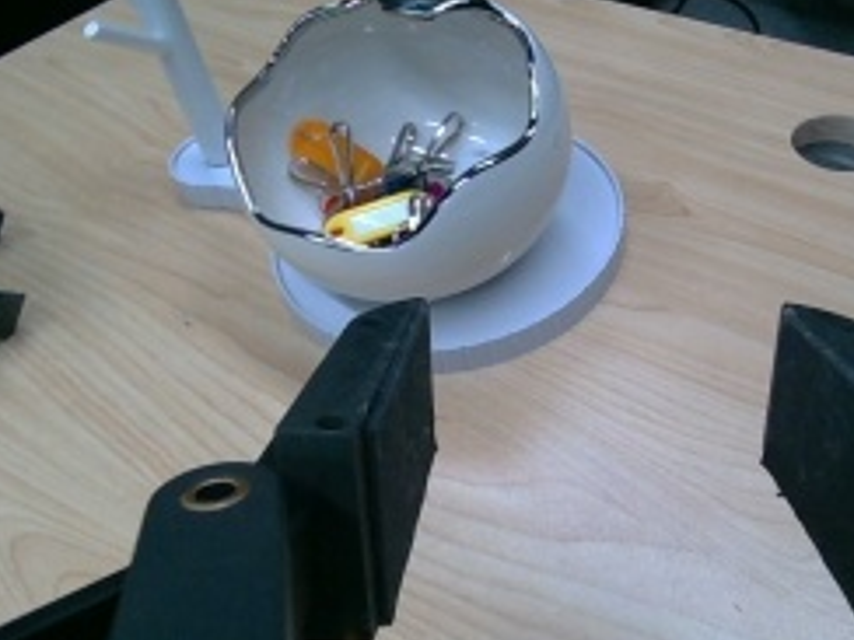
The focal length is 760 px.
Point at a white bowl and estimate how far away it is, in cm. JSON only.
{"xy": [404, 54], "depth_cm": 35.1}
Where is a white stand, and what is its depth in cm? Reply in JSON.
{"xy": [201, 169], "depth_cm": 40.8}
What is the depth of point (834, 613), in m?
0.245
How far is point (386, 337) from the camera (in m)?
0.092
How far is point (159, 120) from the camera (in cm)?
47.0
